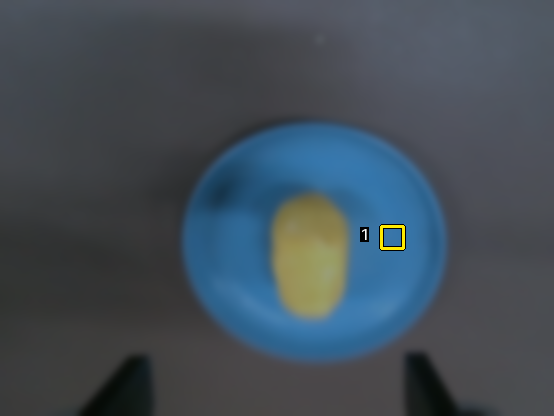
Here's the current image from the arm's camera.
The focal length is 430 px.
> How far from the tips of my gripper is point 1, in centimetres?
18.8 centimeters.
